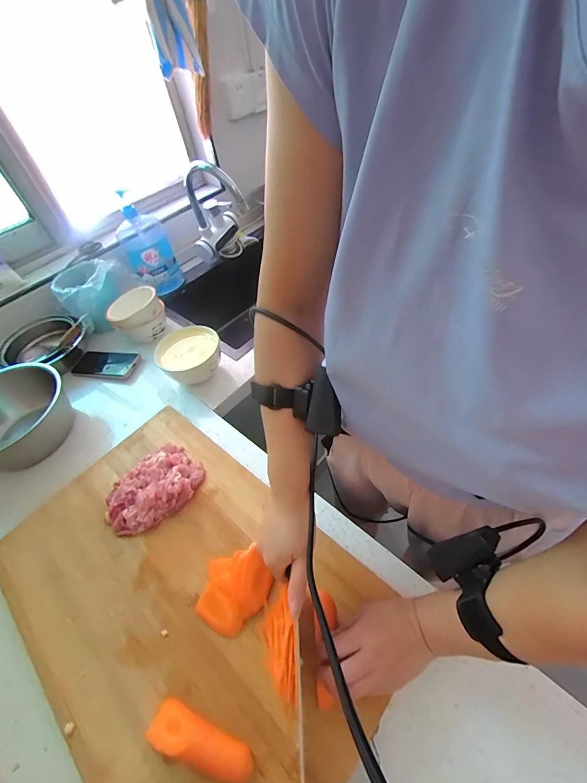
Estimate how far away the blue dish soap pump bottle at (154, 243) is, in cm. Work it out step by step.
Endpoints: (118, 191), (170, 294)
Real size: about 32.7 cm
Size in the image = sqrt((170 - 118)^2 + (294 - 191)^2) = 115 px
Focal length: about 330 px
Distance = focal length * real size / size in the image = 330 * 32.7 / 115 = 93.8 cm
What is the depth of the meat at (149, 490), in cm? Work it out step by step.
Endpoints: (112, 531), (193, 460)
Real size: about 17.7 cm
Size in the image = sqrt((193 - 112)^2 + (531 - 460)^2) = 108 px
Distance = focal length * real size / size in the image = 330 * 17.7 / 108 = 54.1 cm
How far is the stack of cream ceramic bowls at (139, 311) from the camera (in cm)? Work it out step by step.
Endpoints: (116, 329), (161, 300)
Real size: about 13.6 cm
Size in the image = sqrt((161 - 116)^2 + (329 - 300)^2) = 54 px
Distance = focal length * real size / size in the image = 330 * 13.6 / 54 = 83.1 cm
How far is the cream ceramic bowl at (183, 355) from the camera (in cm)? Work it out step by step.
Endpoints: (154, 355), (221, 355)
Real size: about 14.6 cm
Size in the image = 221 - 154 = 67 px
Distance = focal length * real size / size in the image = 330 * 14.6 / 67 = 71.9 cm
